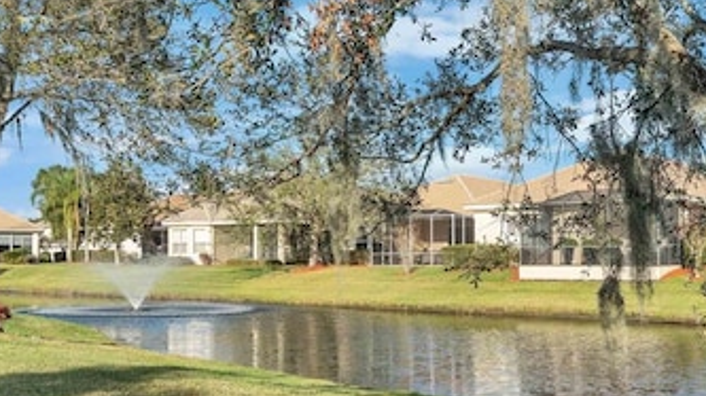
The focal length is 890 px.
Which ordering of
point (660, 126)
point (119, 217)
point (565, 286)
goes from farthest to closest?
point (565, 286) > point (119, 217) > point (660, 126)

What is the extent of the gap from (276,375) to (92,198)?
3.78 m

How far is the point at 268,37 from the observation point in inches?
193

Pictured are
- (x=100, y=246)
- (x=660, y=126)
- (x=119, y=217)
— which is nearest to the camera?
(x=660, y=126)

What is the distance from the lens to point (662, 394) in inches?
508

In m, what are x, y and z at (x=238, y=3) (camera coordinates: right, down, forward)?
(-0.57, -0.99, 4.72)

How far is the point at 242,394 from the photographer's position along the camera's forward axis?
30.0 feet

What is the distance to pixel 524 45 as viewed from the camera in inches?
157

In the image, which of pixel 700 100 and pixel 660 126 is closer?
pixel 700 100

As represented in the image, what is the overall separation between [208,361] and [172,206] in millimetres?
9559

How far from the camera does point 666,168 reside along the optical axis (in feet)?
18.0

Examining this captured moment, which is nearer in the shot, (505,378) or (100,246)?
(505,378)

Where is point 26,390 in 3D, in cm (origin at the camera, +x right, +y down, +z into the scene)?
(-307, 184, 870)

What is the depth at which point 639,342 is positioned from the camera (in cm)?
1905

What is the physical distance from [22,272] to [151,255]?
31.0 ft

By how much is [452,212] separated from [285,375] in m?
24.7

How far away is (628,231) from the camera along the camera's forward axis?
5.29 meters

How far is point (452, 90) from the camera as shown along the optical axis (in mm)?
6305

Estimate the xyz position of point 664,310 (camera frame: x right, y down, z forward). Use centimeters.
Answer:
(839, 301, 2306)

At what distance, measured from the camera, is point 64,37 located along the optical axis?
809 centimetres

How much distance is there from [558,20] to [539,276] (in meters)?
27.2

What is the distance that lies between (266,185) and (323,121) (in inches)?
26.4

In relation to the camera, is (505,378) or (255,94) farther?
(505,378)
